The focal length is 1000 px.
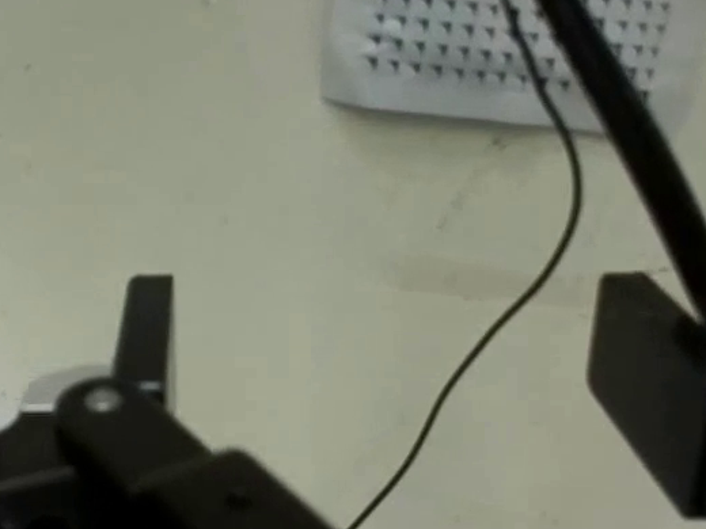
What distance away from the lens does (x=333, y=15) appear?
16.6cm

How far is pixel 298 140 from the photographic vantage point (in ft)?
0.566

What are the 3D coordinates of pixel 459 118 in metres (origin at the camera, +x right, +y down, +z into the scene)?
(0.018, -0.025, 0.176)

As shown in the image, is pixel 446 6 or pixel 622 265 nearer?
pixel 446 6

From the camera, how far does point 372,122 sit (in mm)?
174

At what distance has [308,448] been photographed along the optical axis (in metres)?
0.188

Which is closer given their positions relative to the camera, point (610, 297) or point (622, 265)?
point (610, 297)

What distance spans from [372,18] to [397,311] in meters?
0.053

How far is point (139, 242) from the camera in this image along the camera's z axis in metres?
0.172

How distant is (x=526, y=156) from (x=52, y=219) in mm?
84

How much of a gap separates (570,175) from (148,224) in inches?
2.94

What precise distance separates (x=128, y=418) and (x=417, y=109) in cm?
8.1

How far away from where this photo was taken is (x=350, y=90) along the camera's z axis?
17.0 cm

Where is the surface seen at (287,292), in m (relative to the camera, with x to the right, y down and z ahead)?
(-0.012, 0.005, 0.179)

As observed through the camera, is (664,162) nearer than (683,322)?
No

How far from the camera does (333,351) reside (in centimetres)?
18.4

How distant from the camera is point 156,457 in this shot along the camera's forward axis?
10.6 centimetres
